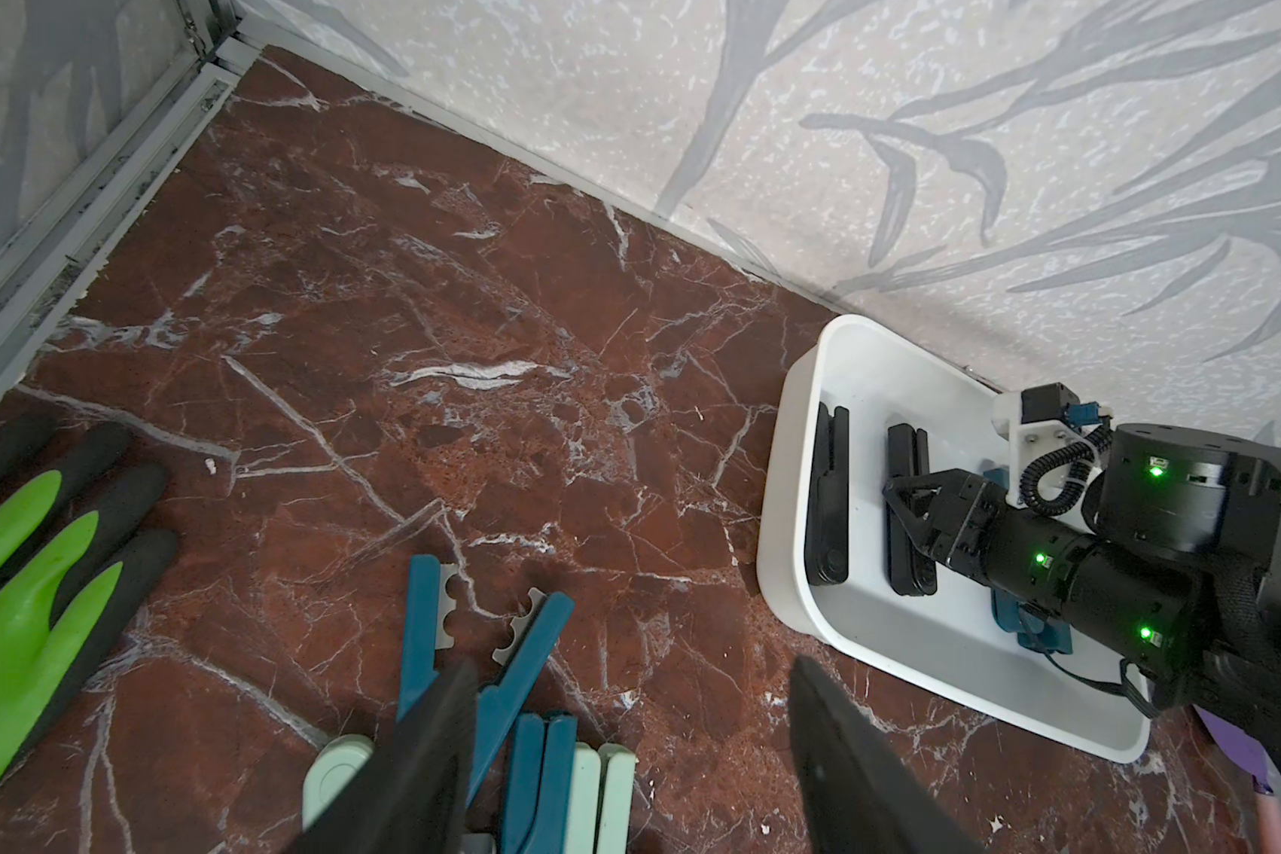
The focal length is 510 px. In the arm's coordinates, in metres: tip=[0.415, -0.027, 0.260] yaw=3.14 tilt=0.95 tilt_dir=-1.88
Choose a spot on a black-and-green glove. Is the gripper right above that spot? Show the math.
Black-and-green glove: at (79, 582)
Spot straight below the gripper: (474, 655)
Gap right in the image ≈ -0.185 m
Gap up in the image ≈ 0.031 m
Image right, in the arm's axes = (cos(yaw), sin(yaw)) = (cos(3.14), sin(3.14)) = (-1.000, 0.002)
Image up, in the arm's axes = (-sin(yaw), cos(yaw)) = (-0.002, -1.000)
Move = gap right × image right + gap up × image up = -0.185 × (-1.000, 0.002) + 0.031 × (-0.002, -1.000) = (0.185, -0.031) m
New position = tip + move = (0.415, -0.027) + (0.185, -0.031) = (0.600, -0.058) m
Distance to move = √(0.185² + (-0.031)²) = 0.188 m
Lined up (within 0.02 m)? 0.188 ≥ 0.02, so no
